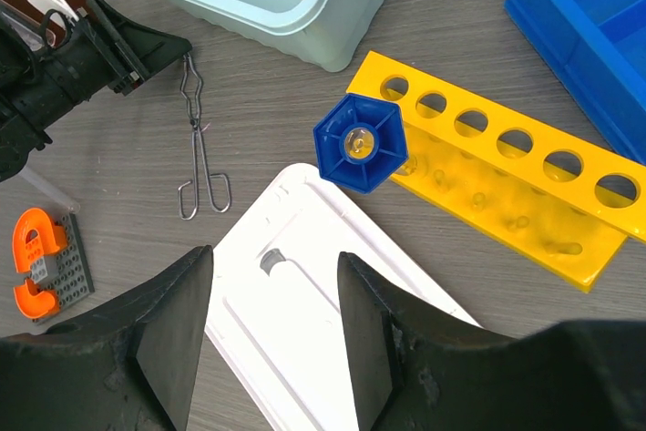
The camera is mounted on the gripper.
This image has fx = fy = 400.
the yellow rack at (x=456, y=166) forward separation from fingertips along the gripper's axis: 17.2 cm
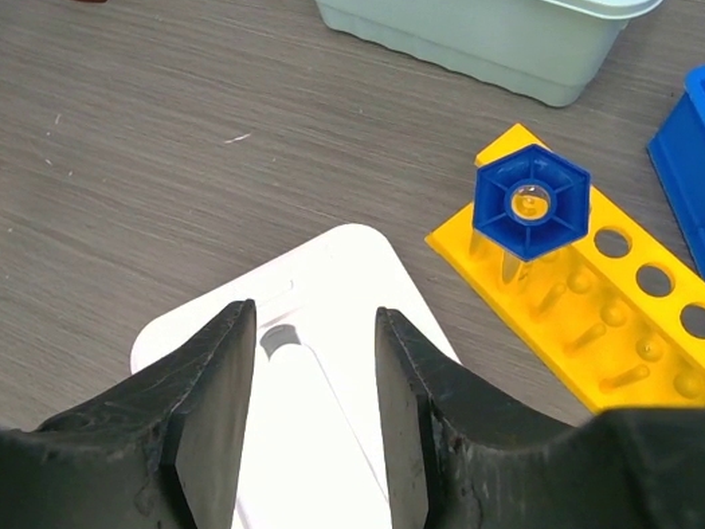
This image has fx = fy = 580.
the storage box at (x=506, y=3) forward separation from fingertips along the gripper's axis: 30.0 cm
